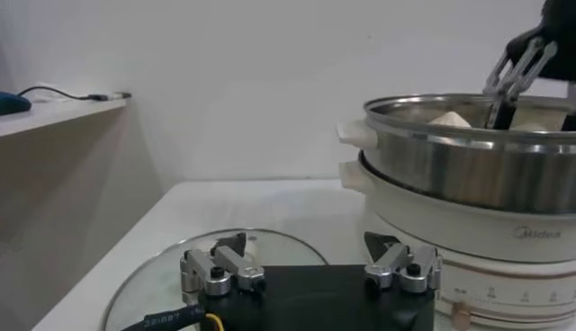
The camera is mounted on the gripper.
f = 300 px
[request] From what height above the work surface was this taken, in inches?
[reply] 11.1 inches.
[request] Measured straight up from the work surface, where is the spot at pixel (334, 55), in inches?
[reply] 11.1 inches.
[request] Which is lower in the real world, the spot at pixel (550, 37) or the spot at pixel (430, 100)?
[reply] The spot at pixel (430, 100).
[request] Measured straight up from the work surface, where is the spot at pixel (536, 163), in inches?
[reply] 7.7 inches.
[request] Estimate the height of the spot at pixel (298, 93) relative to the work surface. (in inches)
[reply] 8.1 inches.
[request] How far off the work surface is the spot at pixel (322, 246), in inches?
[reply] 0.0 inches.
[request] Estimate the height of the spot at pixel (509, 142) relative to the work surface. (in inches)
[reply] 8.3 inches.
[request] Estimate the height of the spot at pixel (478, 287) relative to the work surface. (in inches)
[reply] 2.3 inches.
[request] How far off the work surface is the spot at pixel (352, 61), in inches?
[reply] 10.6 inches.
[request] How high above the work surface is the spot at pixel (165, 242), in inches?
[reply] 0.0 inches.
